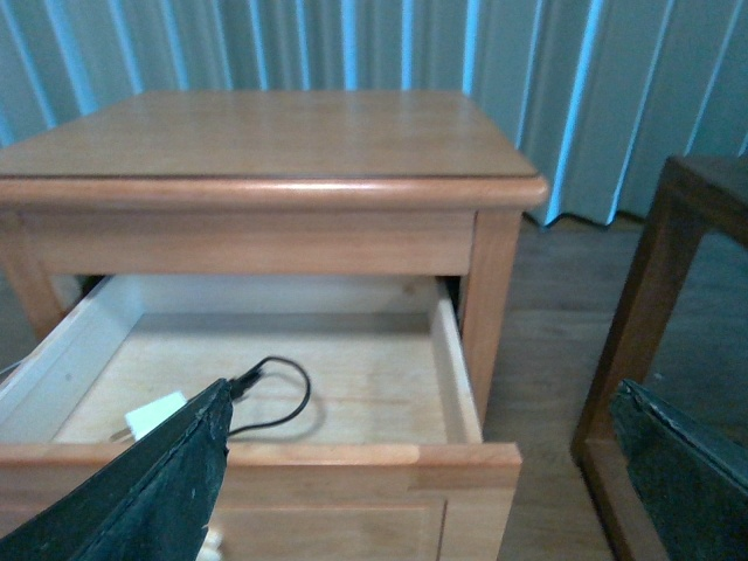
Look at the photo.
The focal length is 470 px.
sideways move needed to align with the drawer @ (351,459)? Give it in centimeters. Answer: Should be 2.1 cm to the left.
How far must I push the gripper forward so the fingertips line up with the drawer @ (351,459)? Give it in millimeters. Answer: 95 mm ahead.
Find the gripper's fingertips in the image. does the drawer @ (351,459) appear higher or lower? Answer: The drawer @ (351,459) is lower in the image.
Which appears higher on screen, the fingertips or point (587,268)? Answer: In the photo, point (587,268) appears higher than the fingertips.
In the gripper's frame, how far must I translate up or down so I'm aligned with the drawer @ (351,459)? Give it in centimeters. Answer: Move 13.9 cm down.
